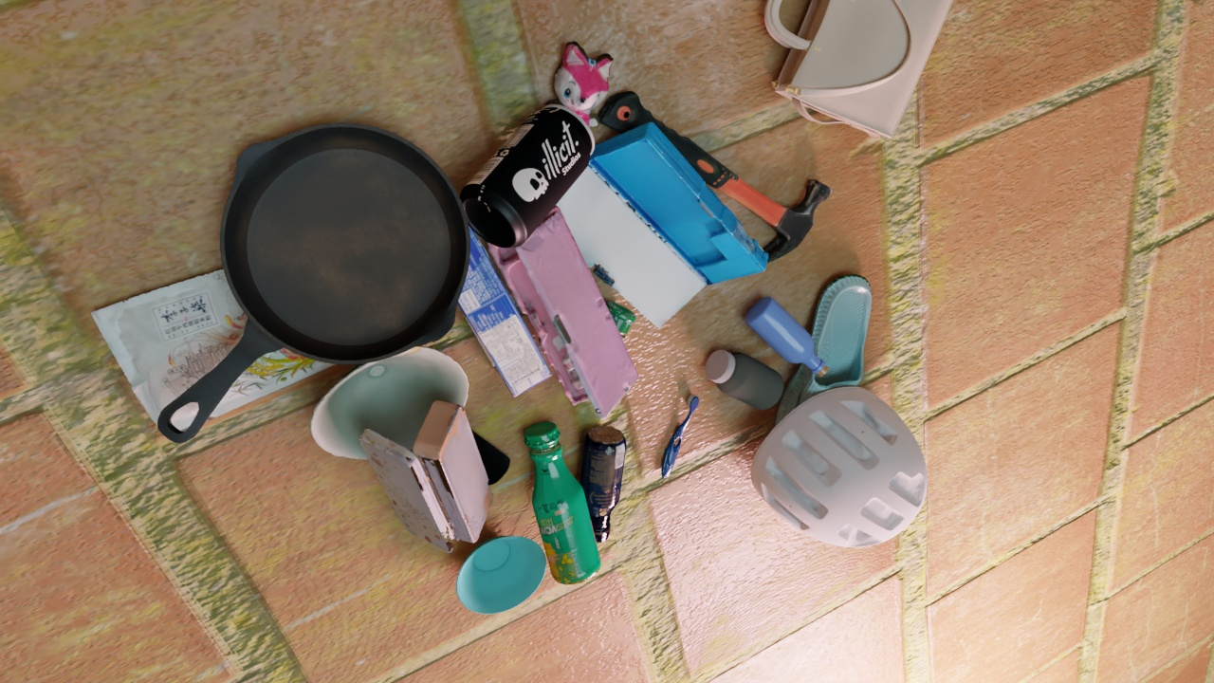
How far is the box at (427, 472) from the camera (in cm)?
99.9
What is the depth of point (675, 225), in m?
0.99
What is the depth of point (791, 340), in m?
1.14
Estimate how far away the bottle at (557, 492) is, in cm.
110.9
